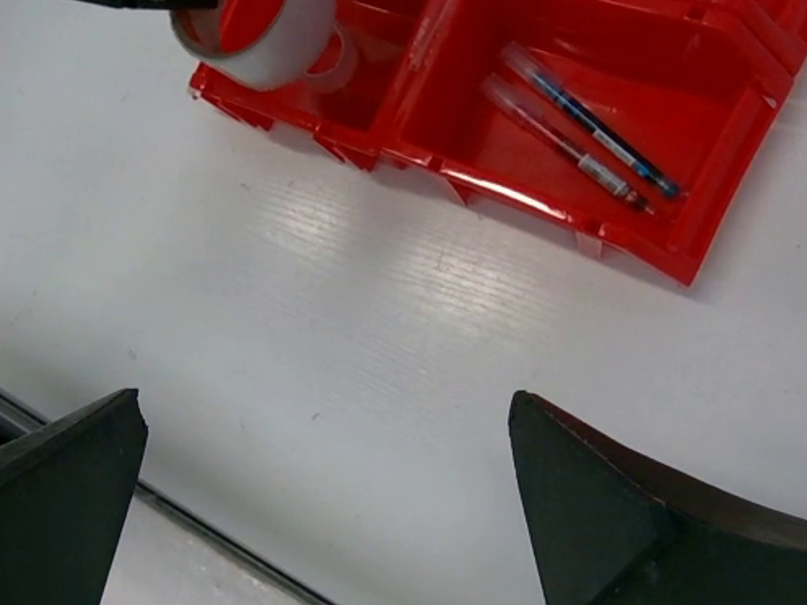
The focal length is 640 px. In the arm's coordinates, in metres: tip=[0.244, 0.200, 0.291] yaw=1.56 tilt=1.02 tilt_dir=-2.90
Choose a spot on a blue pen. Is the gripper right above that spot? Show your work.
Blue pen: pixel (518, 59)
Going straight down, the gripper lands at: (505, 395)
Gap right in the image ≈ 0.015 m
Gap up in the image ≈ 0.211 m
Image right, in the arm's axes = (cos(yaw), sin(yaw)) = (cos(1.56), sin(1.56)) = (0.011, 1.000)
Image up, in the arm's axes = (-sin(yaw), cos(yaw)) = (-1.000, 0.011)
Move = gap right · image right + gap up · image up = 0.015 · (0.011, 1.000) + 0.211 · (-1.000, 0.011) = (-0.211, 0.017) m
New position = tip + move = (0.244, 0.200) + (-0.211, 0.017) = (0.033, 0.217) m
Distance to move = √((-0.211)² + 0.017²) = 0.212 m
Lined up (within 0.02 m)? 0.212 ≥ 0.02, so no
